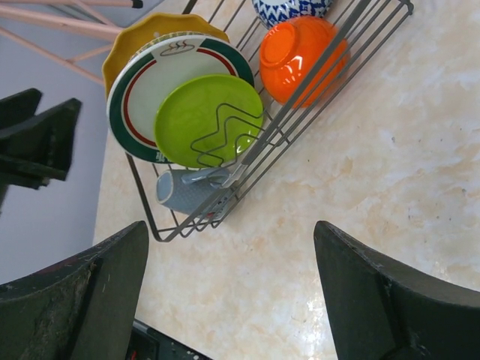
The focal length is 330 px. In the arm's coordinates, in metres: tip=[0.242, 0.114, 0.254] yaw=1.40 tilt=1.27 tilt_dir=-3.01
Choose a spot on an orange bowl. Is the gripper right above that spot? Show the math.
Orange bowl: at (296, 41)
Where the gripper would land: (404, 252)
Offset right in the image ~ -0.056 m
Offset up in the image ~ 0.225 m
Image right, in the arm's axes = (cos(yaw), sin(yaw)) = (cos(1.40), sin(1.40)) = (0.170, 0.985)
Image up, in the arm's axes = (-sin(yaw), cos(yaw)) = (-0.985, 0.170)
Move = offset right * image right + offset up * image up = -0.056 * (0.170, 0.985) + 0.225 * (-0.985, 0.170) = (-0.231, -0.017) m
Goal = tip + move = (0.242, 0.114) + (-0.231, -0.017) = (0.011, 0.097) m
Distance to move = sqrt((-0.231)**2 + (-0.017)**2) = 0.232 m
Lined up (within 0.02 m)? 0.232 >= 0.02, so no
